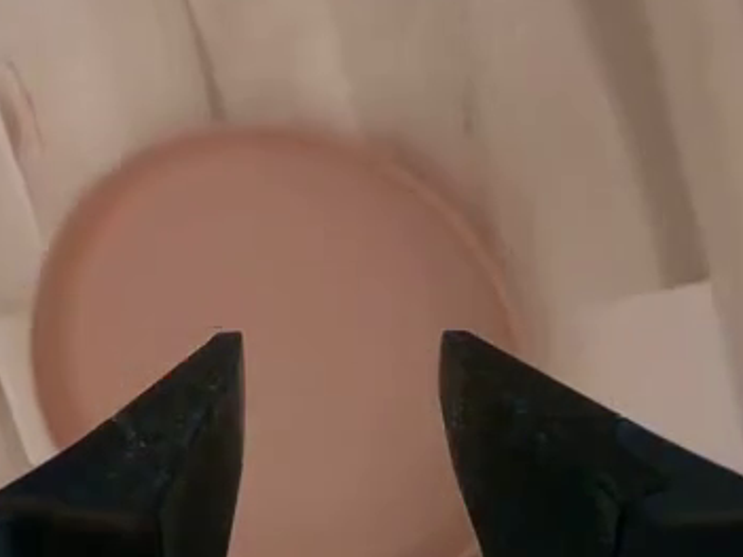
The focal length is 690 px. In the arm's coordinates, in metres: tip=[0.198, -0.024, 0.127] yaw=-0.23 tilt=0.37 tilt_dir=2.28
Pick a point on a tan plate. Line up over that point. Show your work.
Tan plate: at (259, 234)
Going straight down, the gripper lands at: (435, 232)
Gap right in the picture ~ -0.067 m
Gap up in the picture ~ -0.003 m
Picture right, in the arm's axes = (cos(yaw), sin(yaw)) = (cos(-0.23), sin(-0.23)) = (0.974, -0.228)
Picture up, in the arm's axes = (-sin(yaw), cos(yaw)) = (0.228, 0.974)
Move = gap right * picture right + gap up * picture up = -0.067 * (0.974, -0.228) + (-0.003) * (0.228, 0.974) = (-0.066, 0.012) m
New position = tip + move = (0.198, -0.024) + (-0.066, 0.012) = (0.132, -0.012) m
Length of the move = sqrt((-0.066)**2 + 0.012**2) = 0.067 m
Lined up to begin with (within 0.02 m)? 0.067 >= 0.02, so no
